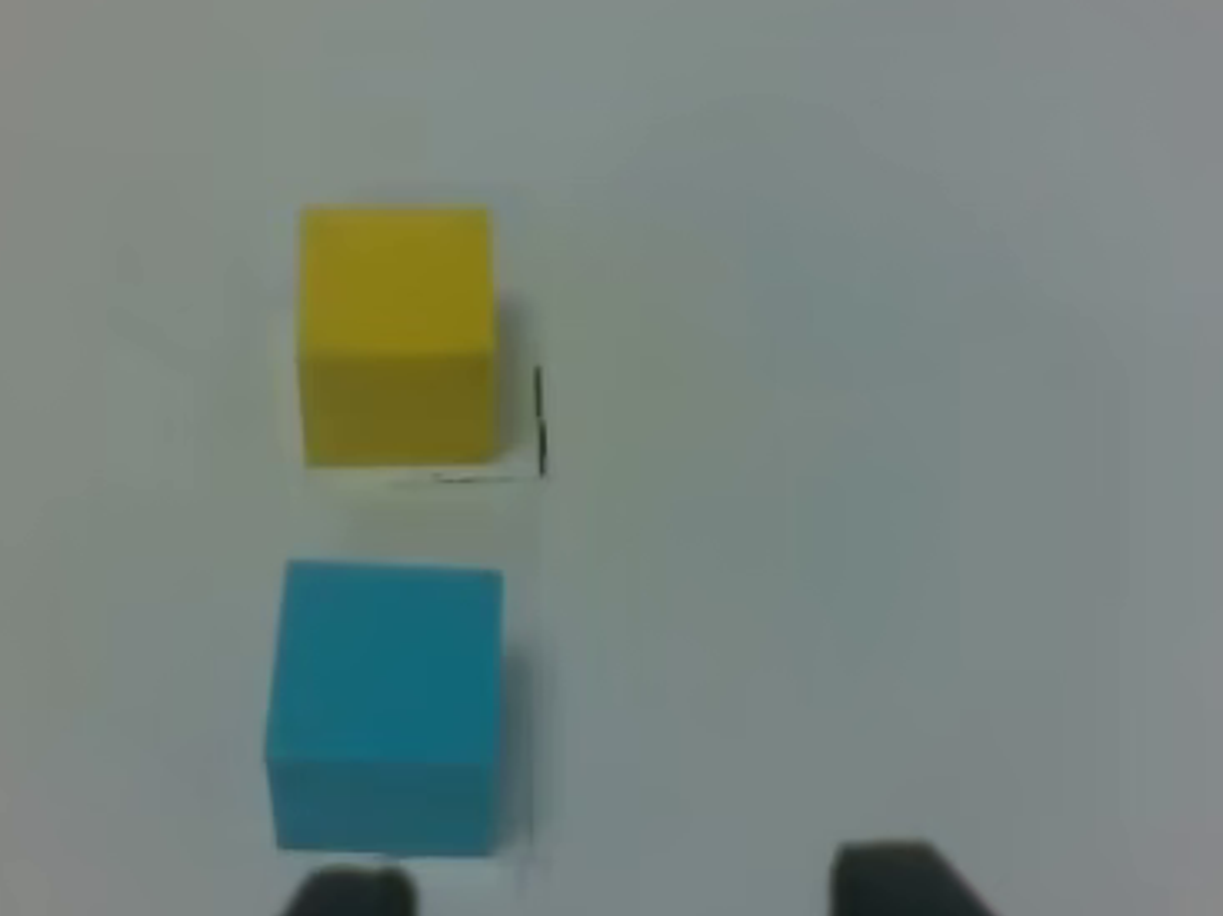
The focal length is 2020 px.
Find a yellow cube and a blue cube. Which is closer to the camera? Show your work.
Yellow cube: at (394, 294), depth ≈ 42.0 cm
Blue cube: at (388, 657), depth ≈ 36.9 cm
Depths: 36.9 < 42.0
Closer: blue cube
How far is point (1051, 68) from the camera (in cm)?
53.8
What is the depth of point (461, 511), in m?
0.437
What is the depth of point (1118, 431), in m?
0.462
